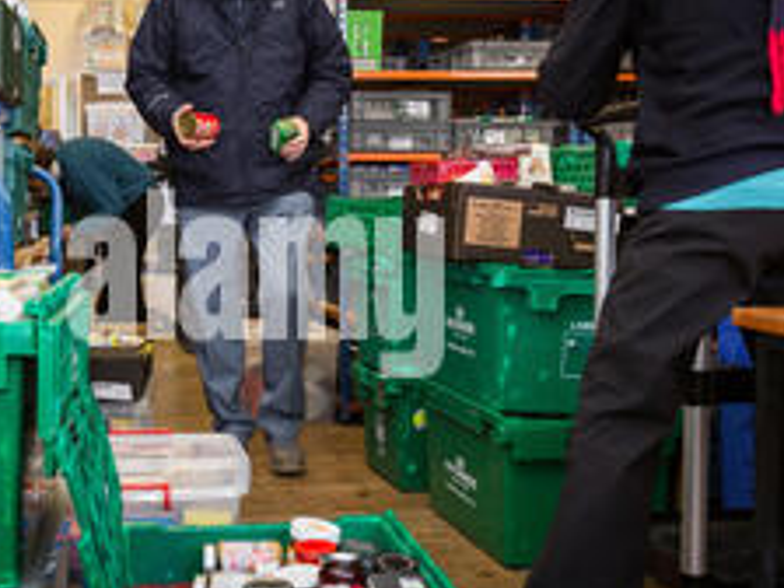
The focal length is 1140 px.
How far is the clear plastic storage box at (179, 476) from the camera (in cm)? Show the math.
Opposite edges: (116, 471), (250, 479)
True span ≈ 26.1 cm
Span in the image = √((250 − 116)² + (479 − 471)²) = 134 px
Depth = focal length × true span / span in the image = 1140 × 26.1 / 134 = 222.0 cm
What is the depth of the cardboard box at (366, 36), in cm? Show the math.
Opposite edges: (364, 9), (363, 70)
True span ≈ 26.3 cm
Span in the image = √((364 − 363)² + (70 − 9)²) = 61 px
Depth = focal length × true span / span in the image = 1140 × 26.3 / 61 = 491.5 cm
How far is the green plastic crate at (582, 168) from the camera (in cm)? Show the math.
Opposite edges: (551, 169), (630, 163)
True span ≈ 25.3 cm
Span in the image = √((630 − 551)² + (169 − 163)²) = 79 px
Depth = focal length × true span / span in the image = 1140 × 25.3 / 79 = 365.1 cm
